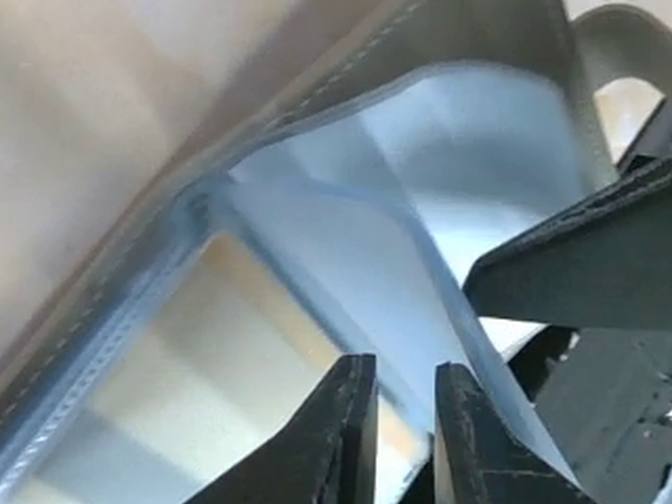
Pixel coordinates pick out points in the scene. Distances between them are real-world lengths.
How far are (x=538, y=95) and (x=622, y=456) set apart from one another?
0.550 ft

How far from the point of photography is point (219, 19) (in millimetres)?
153

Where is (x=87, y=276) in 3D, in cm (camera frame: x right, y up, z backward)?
(-4.0, -0.4, -14.9)

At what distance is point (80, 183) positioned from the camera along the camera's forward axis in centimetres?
14.4

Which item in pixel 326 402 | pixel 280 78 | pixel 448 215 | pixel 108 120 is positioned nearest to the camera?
pixel 326 402

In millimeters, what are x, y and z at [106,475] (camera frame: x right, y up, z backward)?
(-41, -40, -166)

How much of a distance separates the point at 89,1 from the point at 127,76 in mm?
13

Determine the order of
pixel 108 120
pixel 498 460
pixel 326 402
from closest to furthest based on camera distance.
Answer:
pixel 498 460 → pixel 326 402 → pixel 108 120

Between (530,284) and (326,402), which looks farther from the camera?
(530,284)

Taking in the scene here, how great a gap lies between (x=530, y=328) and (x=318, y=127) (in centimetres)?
11.3

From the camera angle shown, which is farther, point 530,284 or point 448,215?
point 448,215

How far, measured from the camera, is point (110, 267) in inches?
5.87

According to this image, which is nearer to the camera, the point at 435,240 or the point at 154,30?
the point at 154,30

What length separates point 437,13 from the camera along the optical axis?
16.4cm

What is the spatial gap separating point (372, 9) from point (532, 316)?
67 millimetres

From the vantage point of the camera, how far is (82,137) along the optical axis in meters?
0.142

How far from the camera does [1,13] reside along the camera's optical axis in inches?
5.07

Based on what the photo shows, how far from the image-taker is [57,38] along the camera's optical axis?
136 millimetres

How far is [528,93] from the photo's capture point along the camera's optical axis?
0.627 feet

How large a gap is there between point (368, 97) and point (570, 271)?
4.8cm

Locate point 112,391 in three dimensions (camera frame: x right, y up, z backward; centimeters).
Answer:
(-3.8, -2.4, -15.9)

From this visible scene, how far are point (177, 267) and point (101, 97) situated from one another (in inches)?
1.30

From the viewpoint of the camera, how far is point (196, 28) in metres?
0.151
